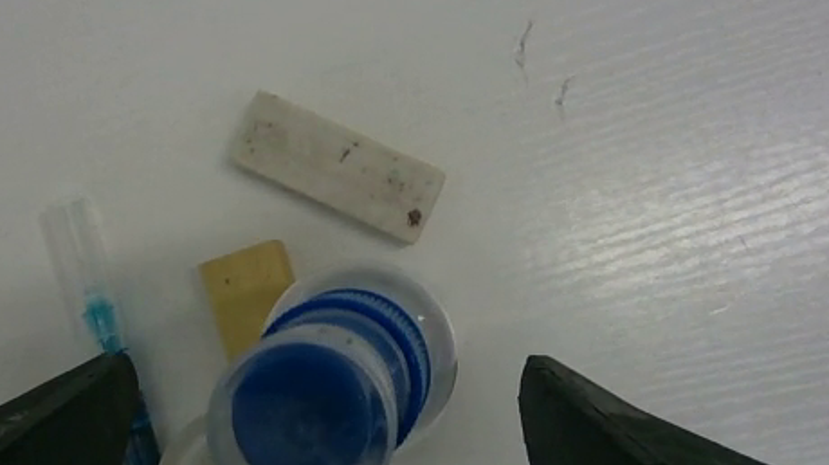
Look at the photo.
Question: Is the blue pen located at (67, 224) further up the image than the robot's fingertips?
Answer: Yes.

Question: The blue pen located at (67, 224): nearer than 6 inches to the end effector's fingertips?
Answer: Yes.

